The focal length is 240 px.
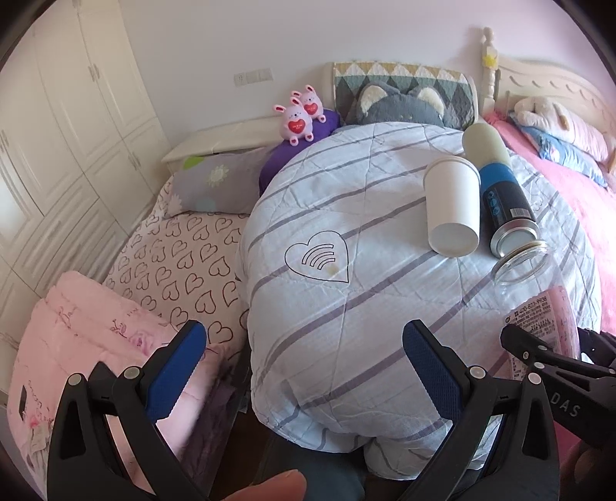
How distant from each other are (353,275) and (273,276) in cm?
7.7

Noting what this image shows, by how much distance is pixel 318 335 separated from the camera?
0.610 ft

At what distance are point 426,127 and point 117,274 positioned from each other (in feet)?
4.48

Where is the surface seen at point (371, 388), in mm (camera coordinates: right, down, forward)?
(52, 101, 151)

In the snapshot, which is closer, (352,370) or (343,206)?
(352,370)

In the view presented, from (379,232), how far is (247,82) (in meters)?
1.41

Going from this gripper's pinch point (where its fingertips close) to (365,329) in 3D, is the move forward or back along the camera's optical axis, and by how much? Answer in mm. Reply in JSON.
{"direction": "forward", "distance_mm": 49}

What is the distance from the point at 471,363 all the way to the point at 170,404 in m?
0.20

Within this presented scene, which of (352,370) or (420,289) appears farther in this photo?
(420,289)

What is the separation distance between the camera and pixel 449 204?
0.19m

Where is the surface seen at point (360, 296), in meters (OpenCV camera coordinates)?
(0.050, 0.037, 0.199)

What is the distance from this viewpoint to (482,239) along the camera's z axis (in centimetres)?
21.1

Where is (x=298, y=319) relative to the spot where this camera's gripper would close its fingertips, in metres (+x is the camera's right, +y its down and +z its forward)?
(-0.004, 0.022, 0.069)

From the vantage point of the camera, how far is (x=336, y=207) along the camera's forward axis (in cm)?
27.6

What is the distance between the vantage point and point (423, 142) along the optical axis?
36.2cm

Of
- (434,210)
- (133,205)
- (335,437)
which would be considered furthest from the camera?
(133,205)

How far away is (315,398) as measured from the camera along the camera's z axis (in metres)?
0.17

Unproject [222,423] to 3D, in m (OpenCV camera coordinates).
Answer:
(-0.239, 0.507, 0.548)

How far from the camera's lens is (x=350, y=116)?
0.91m

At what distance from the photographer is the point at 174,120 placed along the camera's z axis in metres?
1.44

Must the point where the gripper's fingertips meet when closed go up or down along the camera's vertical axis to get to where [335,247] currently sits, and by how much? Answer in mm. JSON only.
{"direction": "up", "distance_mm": 41}

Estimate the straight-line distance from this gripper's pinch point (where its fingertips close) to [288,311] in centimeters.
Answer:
7.8

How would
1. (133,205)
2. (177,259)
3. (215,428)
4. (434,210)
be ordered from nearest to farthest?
(434,210), (215,428), (177,259), (133,205)

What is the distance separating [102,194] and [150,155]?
0.52 meters

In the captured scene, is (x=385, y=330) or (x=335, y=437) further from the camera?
(x=335, y=437)

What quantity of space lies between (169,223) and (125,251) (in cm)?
31.3

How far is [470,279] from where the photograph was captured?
0.613 feet
